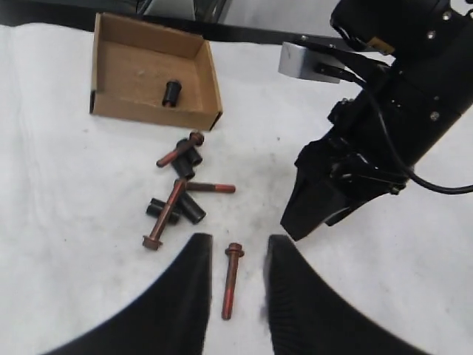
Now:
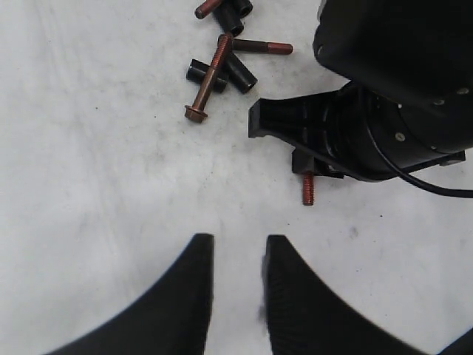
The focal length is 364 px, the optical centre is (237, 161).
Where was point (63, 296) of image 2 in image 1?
out of view
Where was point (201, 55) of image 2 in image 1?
[159, 194]
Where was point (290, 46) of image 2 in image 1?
[233, 186]
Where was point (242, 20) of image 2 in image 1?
[194, 168]
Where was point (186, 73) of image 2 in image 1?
[146, 209]
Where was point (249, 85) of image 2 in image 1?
[199, 217]
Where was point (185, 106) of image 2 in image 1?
[143, 236]
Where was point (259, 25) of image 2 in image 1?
[208, 172]
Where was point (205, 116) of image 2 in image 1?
[161, 244]
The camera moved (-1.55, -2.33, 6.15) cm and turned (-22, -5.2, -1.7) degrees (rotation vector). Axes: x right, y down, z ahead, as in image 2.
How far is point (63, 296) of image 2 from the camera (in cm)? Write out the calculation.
Match in image 1: out of view, so can't triangulate
Estimated depth ≈ 23.9 cm
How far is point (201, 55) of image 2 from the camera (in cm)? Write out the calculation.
Match in image 1: (159, 194)
Lens distortion: small
Corrected for the turn = (159, 194) rotated by (22, 5.2, 1.7) degrees = (192, 50)
Disparity in x = 192 - 201 = -9 px, too small to triangulate
Estimated depth ≈ 32.5 cm
